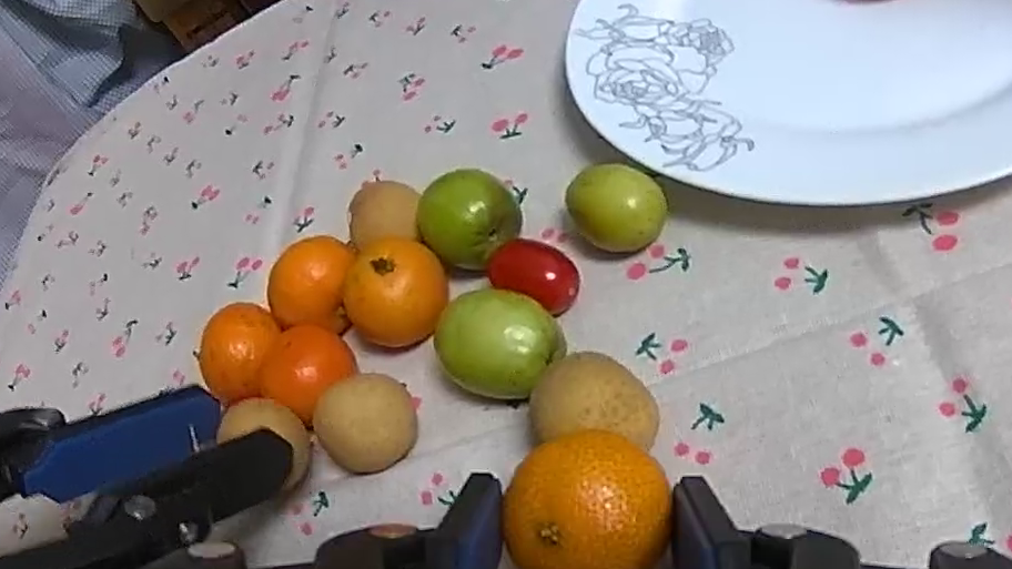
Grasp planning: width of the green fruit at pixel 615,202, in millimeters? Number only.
29
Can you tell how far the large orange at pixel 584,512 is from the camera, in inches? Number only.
5.3
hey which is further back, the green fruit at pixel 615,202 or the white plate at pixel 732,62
white plate
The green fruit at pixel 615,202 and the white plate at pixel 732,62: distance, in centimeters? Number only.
7.4
